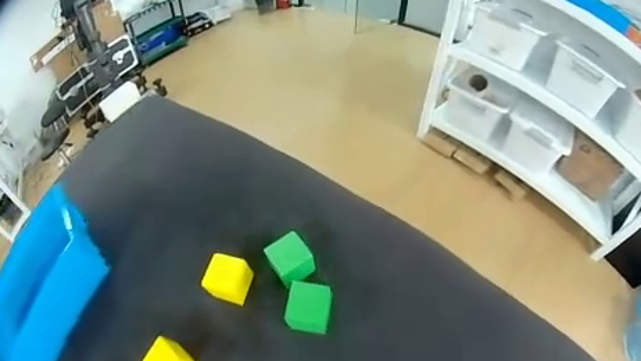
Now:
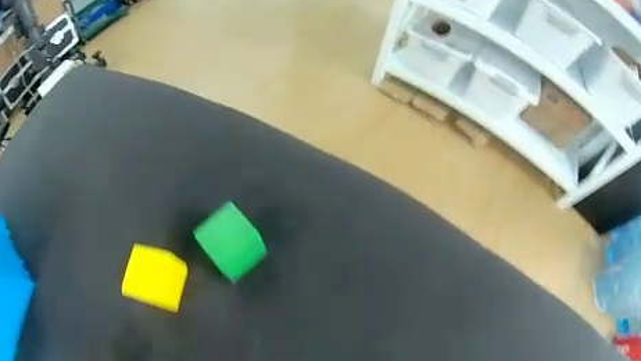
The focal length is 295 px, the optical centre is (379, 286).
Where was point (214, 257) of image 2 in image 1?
[279, 271]
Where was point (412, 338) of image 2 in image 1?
[425, 348]
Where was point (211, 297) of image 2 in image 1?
[270, 302]
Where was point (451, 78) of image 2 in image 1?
[490, 132]
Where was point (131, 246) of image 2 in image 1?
[211, 254]
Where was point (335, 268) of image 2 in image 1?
[369, 289]
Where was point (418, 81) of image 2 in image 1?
[459, 134]
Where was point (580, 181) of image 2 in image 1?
[614, 232]
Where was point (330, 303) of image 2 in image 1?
[363, 315]
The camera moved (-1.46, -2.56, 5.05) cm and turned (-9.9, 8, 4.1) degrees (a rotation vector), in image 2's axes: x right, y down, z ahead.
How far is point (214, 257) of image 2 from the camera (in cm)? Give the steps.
Match in image 1: (279, 271)
Lens distortion: too large to triangulate
Depth ≈ 14.4 cm
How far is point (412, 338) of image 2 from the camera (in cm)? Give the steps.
Match in image 1: (425, 348)
Lens distortion: small
Corrected for the turn = (425, 348) rotated by (9.9, -8, -4.1) degrees = (385, 294)
Shift in y = 294 - 338 = -44 px
Pixels from centre = 294 - 286 = 8 px
Depth = (focal length * move down - pixels from centre * move ahead) / shift = (295 * (-2.56) - 8 * 5.05) / (-44) = (-755.2 - 40.4) / (-44) = -795.6 / (-44) = 18.1 cm
